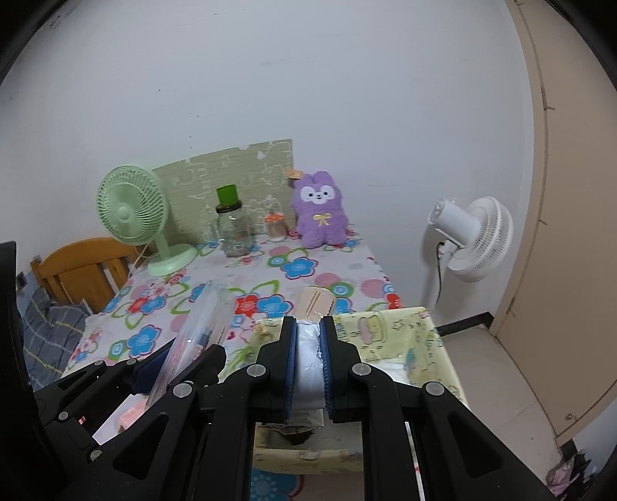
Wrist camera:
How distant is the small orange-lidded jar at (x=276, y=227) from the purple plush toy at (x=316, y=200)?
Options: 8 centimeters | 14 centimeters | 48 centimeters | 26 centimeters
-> 14 centimeters
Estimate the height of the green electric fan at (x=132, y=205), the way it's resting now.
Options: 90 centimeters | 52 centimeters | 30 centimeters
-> 30 centimeters
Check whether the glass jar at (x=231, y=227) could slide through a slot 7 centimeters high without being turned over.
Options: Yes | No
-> No
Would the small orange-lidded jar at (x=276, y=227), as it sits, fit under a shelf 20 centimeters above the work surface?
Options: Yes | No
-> Yes
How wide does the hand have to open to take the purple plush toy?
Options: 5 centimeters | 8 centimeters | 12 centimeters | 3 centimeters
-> 12 centimeters
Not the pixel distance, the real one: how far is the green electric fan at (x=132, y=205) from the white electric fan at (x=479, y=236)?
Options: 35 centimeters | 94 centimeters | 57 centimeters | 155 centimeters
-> 94 centimeters
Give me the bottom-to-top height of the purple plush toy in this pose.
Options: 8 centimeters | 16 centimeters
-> 16 centimeters
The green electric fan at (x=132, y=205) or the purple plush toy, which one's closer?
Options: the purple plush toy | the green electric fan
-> the green electric fan
